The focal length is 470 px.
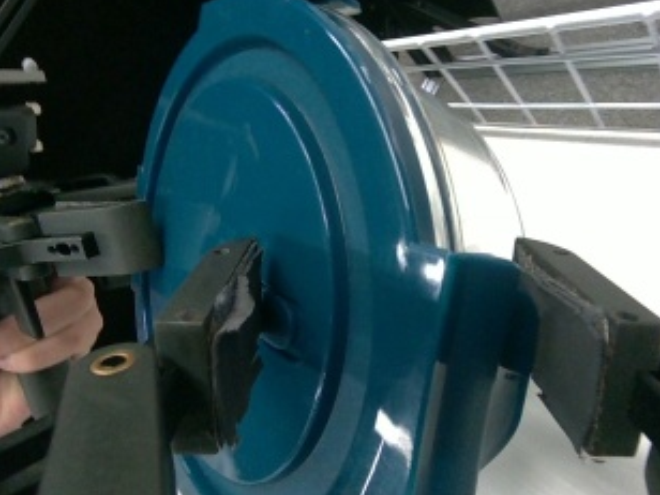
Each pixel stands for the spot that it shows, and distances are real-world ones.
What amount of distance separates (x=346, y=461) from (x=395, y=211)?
0.05 meters

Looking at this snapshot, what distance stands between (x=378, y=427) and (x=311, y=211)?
0.135ft

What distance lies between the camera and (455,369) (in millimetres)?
69

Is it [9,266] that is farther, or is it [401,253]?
[9,266]

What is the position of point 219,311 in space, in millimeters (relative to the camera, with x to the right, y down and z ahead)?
(-17, 10, 74)

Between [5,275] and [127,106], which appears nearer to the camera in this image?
[5,275]

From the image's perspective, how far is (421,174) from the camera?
75mm

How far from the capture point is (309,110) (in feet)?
0.31

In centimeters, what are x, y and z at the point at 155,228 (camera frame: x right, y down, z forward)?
(-6.4, -0.7, 17.3)

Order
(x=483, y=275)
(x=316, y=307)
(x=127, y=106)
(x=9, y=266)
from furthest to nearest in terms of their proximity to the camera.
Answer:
(x=127, y=106) → (x=9, y=266) → (x=316, y=307) → (x=483, y=275)

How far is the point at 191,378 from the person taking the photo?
68 mm

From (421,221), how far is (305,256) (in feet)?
0.09

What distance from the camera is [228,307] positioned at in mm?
78

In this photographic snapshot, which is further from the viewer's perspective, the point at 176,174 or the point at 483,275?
the point at 176,174

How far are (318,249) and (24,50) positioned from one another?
1116 millimetres

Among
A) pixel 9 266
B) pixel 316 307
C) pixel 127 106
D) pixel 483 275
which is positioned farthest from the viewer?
pixel 127 106

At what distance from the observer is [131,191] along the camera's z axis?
21.7 centimetres

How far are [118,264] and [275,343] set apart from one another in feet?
0.29

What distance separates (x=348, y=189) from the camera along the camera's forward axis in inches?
3.28

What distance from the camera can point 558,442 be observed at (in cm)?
29.6

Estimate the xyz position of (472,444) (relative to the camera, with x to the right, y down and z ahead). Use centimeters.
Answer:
(2.3, 3.1, 7.3)

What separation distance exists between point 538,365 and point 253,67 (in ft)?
0.30

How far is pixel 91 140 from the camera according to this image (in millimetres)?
1074
